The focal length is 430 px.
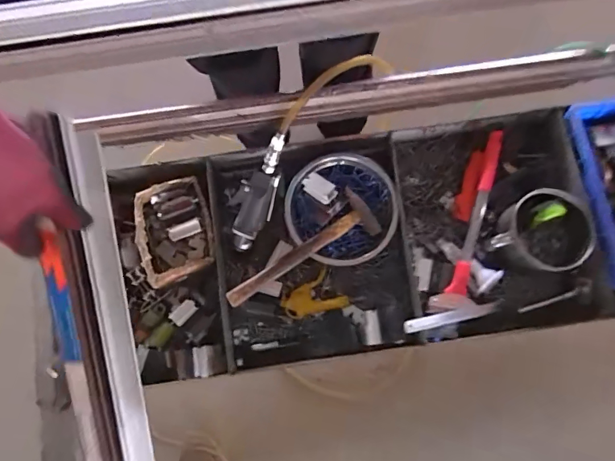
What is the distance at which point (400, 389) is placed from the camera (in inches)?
49.25

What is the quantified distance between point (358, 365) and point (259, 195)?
2.643ft

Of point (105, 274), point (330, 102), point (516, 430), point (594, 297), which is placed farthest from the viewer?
point (516, 430)

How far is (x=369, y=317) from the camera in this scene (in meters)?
0.769

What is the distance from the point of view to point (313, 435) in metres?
1.270

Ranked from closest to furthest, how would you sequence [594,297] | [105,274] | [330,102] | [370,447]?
[105,274], [330,102], [594,297], [370,447]

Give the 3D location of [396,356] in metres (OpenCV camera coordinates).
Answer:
(0.279, 0.394, 1.307)

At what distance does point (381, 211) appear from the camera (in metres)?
0.834

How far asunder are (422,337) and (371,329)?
0.089 metres

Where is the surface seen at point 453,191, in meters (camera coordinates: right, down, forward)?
(0.290, -0.076, 0.842)

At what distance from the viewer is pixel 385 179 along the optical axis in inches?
31.23

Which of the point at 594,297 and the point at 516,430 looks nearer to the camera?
the point at 594,297

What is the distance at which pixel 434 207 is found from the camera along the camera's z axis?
84.5 centimetres

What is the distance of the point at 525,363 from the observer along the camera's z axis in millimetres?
1109

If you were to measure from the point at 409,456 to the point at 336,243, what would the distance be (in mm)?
727

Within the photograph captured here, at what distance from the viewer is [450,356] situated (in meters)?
1.215

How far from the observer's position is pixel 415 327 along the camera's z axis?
0.708 metres

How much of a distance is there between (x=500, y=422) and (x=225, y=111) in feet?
3.255

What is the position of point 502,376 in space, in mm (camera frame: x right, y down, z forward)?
(523, 391, 1121)

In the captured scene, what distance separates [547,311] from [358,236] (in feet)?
1.229

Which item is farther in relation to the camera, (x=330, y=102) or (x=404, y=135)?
(x=404, y=135)

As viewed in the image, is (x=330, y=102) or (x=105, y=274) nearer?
(x=105, y=274)

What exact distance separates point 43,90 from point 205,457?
1.060 meters
